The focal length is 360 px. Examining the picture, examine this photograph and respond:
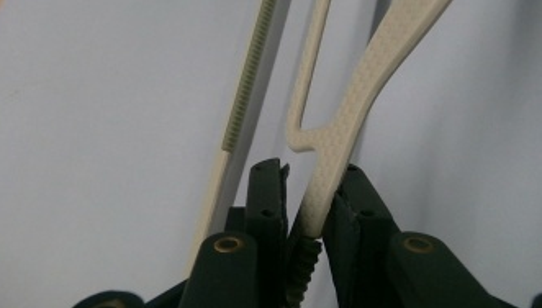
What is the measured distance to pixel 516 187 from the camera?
109mm

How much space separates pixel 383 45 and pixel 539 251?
0.081 m

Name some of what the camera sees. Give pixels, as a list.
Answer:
- hanger [379, 63]

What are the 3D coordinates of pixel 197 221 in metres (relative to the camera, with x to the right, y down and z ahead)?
(-0.034, 0.031, 0.162)

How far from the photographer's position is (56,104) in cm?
25.0

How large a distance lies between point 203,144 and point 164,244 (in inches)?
2.03

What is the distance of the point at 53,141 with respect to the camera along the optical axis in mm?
239

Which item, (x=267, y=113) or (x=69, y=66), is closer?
(x=267, y=113)

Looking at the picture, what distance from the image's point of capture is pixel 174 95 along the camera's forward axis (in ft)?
0.638

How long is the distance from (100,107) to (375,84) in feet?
0.650

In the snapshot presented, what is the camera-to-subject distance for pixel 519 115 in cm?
11.5

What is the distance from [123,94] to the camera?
0.216 m

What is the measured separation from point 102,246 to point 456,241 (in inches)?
6.68

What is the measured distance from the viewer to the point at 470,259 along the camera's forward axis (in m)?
0.110

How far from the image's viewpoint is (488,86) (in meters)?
0.121

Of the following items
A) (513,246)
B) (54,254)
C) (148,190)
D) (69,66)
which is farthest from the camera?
(69,66)

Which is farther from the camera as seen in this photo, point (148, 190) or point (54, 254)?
point (54, 254)

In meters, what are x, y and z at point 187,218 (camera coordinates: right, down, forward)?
(-0.039, 0.031, 0.166)
